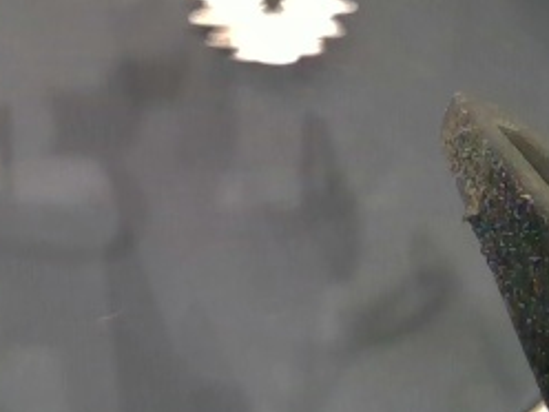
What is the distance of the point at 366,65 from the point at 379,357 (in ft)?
0.34

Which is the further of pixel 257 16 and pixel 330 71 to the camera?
pixel 330 71

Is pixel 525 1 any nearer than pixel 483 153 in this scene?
No

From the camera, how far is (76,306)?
0.24 metres

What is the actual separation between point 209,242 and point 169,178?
0.086ft

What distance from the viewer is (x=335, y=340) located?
0.877 ft

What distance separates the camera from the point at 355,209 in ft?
0.85

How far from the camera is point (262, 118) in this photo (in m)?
0.25

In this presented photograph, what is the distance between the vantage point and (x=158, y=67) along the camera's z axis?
235 mm

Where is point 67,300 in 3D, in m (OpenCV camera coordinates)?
(-0.071, 0.033, 0.242)

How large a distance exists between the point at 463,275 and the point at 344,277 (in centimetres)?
4.2

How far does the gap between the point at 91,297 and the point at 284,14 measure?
4.49 inches

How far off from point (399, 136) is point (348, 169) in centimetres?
2.1

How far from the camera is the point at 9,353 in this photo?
0.24m

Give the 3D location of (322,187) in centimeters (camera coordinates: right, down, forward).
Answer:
(1.5, -0.7, 25.6)

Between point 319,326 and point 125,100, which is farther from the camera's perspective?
point 319,326

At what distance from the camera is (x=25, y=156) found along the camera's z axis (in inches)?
9.05

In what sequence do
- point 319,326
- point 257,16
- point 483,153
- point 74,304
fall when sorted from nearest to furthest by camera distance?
point 483,153
point 257,16
point 74,304
point 319,326

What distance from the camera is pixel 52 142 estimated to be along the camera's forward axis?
231 millimetres

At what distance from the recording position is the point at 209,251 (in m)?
0.25

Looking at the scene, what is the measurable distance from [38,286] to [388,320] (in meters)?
0.12

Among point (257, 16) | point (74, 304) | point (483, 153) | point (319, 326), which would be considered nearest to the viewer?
point (483, 153)

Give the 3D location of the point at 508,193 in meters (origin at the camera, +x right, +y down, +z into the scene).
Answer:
(0.032, -0.002, 0.114)
